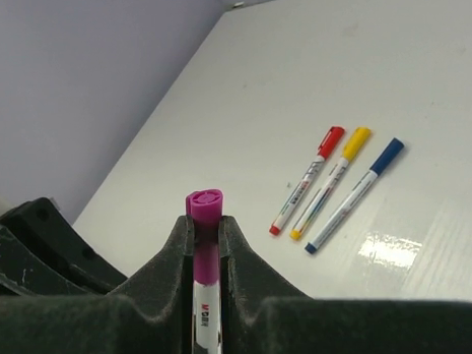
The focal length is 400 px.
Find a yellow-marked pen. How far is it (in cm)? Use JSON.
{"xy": [358, 139], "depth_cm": 41.8}
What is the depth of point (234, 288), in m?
0.08
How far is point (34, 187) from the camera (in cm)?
73.2
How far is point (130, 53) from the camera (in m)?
0.79
